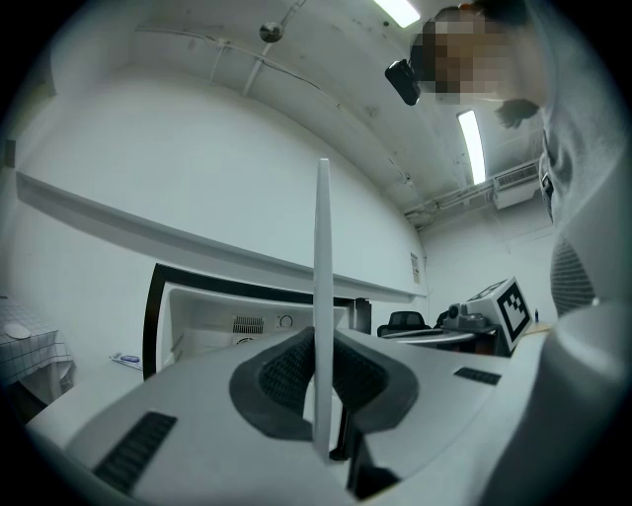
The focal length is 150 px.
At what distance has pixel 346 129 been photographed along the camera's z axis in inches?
62.23

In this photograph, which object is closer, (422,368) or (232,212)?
(422,368)

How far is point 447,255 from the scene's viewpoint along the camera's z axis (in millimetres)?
2617

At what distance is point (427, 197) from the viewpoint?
2.555 m

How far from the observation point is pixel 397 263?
2.102 meters

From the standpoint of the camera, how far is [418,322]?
1129 millimetres

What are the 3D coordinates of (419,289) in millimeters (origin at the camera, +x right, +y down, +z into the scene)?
(1971, 666, 2471)

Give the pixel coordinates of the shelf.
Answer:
(322, 286)

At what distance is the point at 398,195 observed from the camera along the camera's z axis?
250.5 cm

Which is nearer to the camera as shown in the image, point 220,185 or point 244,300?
point 244,300

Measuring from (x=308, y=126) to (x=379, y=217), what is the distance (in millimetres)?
1611

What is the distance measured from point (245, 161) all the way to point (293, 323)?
3.955 ft

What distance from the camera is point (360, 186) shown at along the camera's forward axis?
1.993 meters

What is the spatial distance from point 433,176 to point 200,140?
3.315 meters

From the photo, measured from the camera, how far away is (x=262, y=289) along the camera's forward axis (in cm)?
25.5

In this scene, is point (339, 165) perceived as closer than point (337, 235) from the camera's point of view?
No

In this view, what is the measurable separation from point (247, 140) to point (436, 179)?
3066 millimetres

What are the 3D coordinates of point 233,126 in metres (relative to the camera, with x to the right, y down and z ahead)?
(-0.736, -1.149, 0.983)
